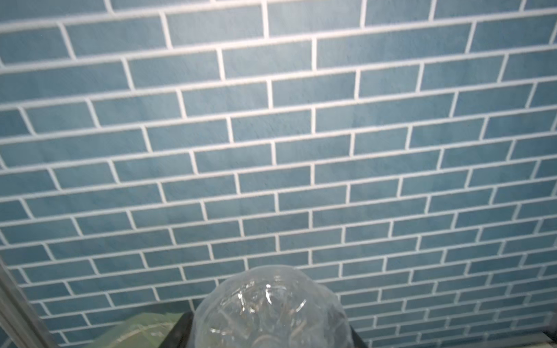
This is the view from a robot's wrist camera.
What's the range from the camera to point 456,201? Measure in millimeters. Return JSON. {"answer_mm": 458}
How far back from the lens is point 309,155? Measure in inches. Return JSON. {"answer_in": 15.0}
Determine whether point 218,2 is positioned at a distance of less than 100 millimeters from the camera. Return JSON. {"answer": false}
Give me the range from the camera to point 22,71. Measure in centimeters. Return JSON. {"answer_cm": 28.0}
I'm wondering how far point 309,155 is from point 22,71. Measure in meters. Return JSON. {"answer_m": 0.406}
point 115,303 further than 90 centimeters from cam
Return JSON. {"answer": false}
